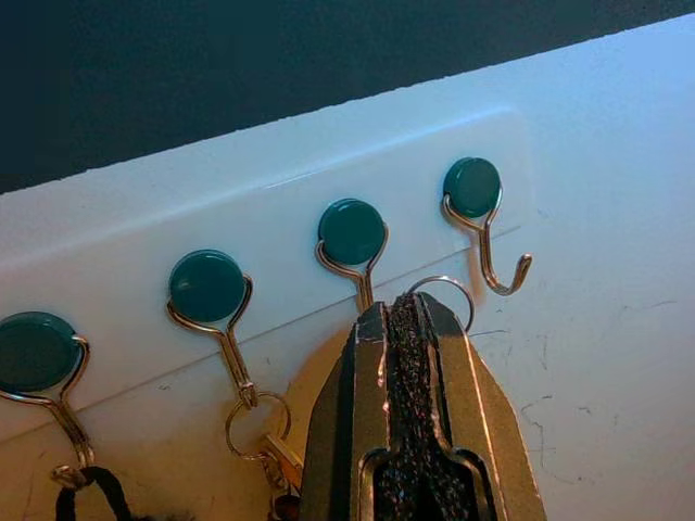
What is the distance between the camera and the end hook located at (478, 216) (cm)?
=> 14.1 centimeters
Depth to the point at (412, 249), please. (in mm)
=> 138 millimeters
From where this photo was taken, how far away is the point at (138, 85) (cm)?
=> 10.7 centimeters
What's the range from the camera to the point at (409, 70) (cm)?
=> 13.0 centimeters
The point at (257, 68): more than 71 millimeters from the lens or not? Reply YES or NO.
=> YES
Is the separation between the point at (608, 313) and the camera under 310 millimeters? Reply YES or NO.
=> YES
